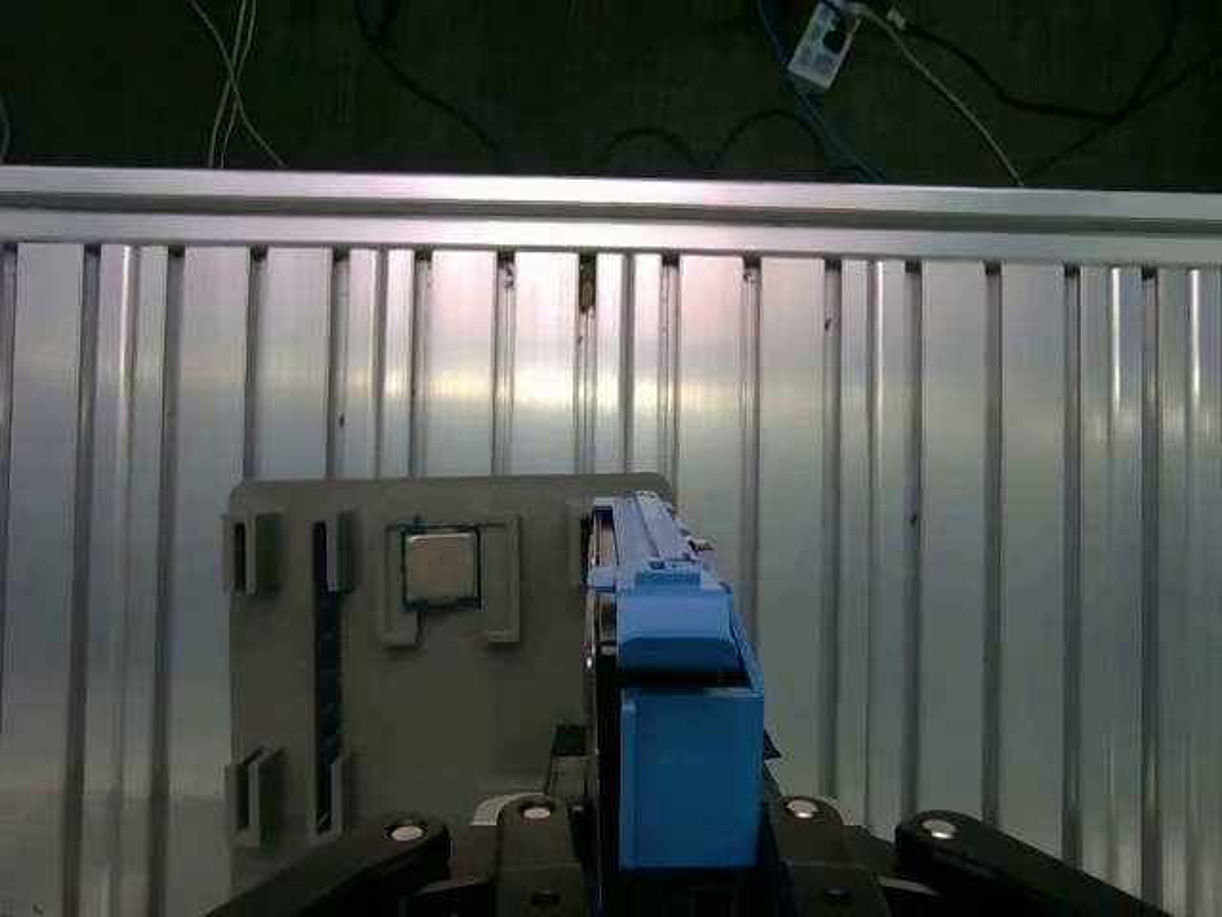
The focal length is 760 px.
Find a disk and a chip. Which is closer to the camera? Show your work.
Disk: pixel (680, 765), depth ≈ 11.0 cm
Chip: pixel (440, 570), depth ≈ 34.6 cm
Compare the depths: 11.0 < 34.6
Closer to the camera: disk
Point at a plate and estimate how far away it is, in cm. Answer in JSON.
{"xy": [461, 728], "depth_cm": 35.3}
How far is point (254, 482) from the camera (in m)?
0.36
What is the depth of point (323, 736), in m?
0.34
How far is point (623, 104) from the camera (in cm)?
122.1
